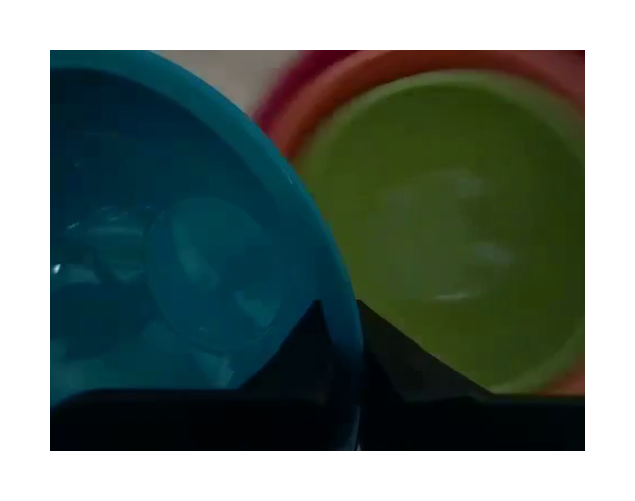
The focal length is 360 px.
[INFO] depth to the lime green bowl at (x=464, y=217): 0.232 m
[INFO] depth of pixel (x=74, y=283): 0.135 m
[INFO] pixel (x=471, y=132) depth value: 0.227 m
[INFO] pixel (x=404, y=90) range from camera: 0.217 m
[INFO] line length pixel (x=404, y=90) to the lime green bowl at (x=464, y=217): 0.086 m
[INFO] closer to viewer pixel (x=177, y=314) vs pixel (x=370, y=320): pixel (x=370, y=320)
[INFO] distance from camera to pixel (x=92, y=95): 0.103 m
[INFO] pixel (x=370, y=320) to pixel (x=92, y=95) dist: 0.102 m
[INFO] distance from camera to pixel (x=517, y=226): 0.229 m
